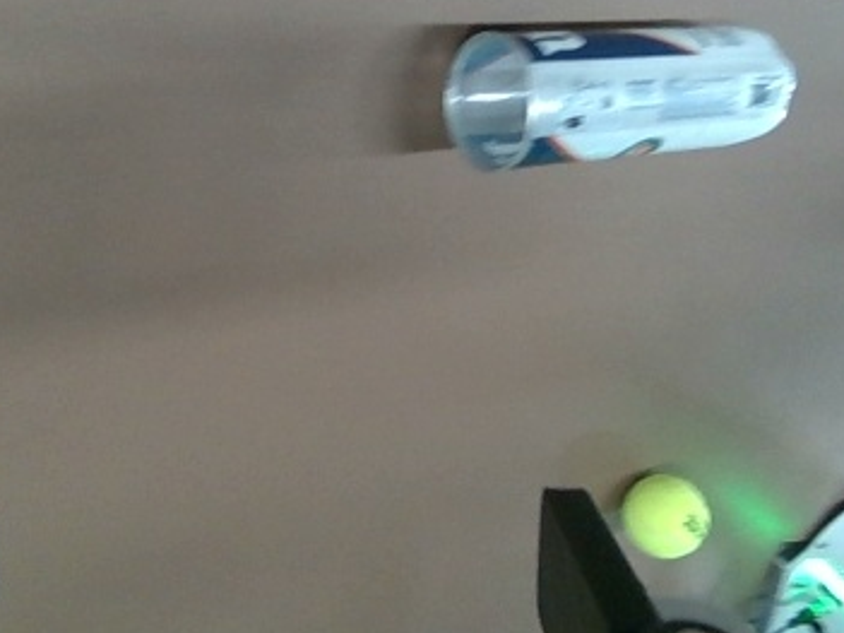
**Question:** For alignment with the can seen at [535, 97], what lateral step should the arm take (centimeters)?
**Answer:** Measured sideways from the fingers, the position of the can seen at [535, 97] is 11.7 centimeters to the right.

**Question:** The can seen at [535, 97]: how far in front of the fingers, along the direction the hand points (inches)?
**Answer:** The gripper's remaining advance to be level with the can seen at [535, 97] is 12.6 inches.

